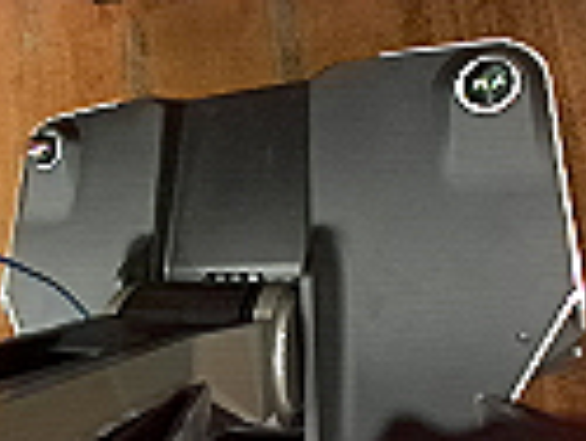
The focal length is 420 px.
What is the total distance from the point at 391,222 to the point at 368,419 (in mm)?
176

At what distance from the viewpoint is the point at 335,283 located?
39.1cm

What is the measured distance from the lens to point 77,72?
0.887m

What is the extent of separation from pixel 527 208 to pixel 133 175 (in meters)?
0.418

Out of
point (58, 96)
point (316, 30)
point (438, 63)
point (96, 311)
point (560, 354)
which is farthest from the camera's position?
point (58, 96)

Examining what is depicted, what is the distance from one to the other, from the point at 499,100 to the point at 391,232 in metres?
0.153

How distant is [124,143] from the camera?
0.520 meters

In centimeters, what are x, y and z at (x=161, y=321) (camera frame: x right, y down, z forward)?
(-10.7, 8.2, 34.4)

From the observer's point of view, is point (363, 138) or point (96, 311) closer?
point (363, 138)

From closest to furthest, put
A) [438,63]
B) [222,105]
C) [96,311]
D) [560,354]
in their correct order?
[560,354] < [438,63] < [96,311] < [222,105]

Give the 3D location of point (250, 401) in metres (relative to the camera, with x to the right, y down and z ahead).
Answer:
(-0.030, 0.129, 0.301)

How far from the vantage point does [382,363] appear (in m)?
0.373

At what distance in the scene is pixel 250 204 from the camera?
1.572ft

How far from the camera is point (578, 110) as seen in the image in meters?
0.611

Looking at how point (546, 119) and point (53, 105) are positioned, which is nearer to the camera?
point (546, 119)

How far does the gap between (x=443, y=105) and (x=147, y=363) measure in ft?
1.123

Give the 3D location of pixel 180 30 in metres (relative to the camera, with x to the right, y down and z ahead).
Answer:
(-0.220, -0.371, 0.822)

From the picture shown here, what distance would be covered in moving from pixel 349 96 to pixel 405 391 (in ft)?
0.941

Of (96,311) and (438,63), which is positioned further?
(96,311)

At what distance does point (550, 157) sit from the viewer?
1.234ft

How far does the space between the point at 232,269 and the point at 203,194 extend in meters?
0.101

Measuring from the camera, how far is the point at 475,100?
392 mm

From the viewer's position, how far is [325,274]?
1.285 feet
